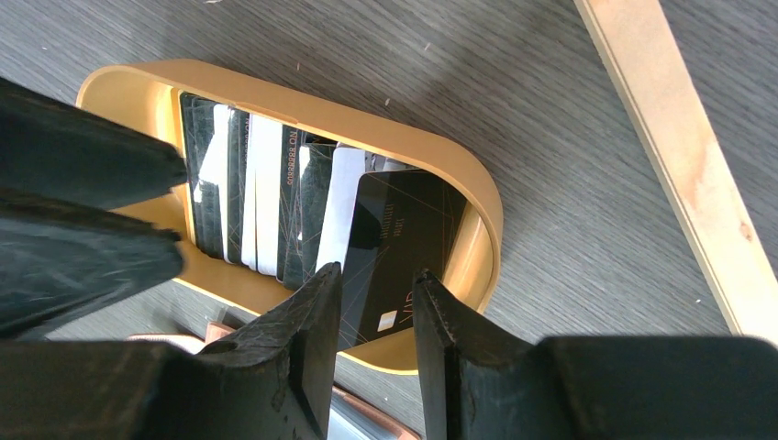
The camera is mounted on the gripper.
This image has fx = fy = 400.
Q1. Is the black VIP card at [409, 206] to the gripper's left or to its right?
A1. Right

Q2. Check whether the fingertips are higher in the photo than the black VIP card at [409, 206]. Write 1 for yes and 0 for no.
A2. 0

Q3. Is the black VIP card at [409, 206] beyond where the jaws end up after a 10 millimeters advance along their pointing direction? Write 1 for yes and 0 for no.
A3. 1

